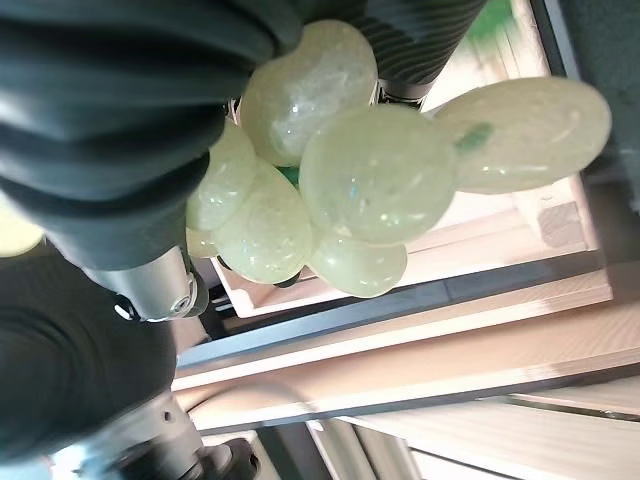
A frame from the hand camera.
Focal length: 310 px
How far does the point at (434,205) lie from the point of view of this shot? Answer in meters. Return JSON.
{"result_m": 0.081}

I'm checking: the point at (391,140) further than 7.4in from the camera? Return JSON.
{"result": false}

